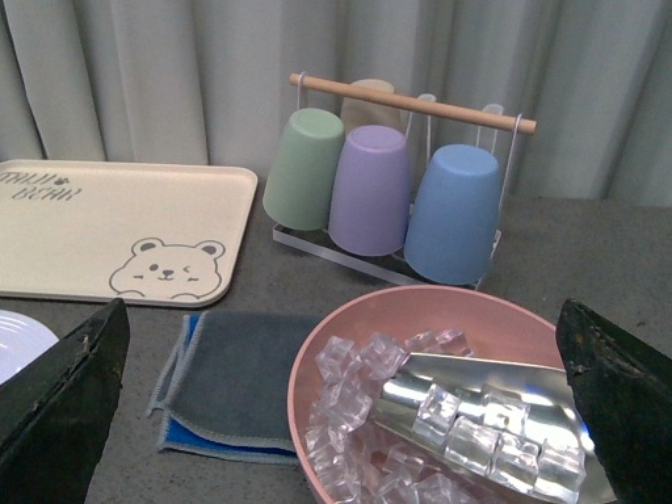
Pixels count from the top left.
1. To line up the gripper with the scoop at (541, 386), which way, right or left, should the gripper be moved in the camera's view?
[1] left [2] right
2
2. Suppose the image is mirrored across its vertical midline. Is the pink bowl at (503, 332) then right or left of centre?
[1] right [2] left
2
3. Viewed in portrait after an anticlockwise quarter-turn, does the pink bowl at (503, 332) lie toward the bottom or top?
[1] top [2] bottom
1
